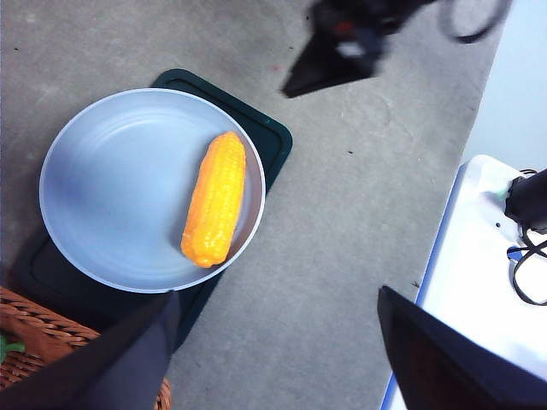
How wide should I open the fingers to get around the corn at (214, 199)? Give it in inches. 1.9 in
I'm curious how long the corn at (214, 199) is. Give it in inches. 5.5 in
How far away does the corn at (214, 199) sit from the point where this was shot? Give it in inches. 14.2 in
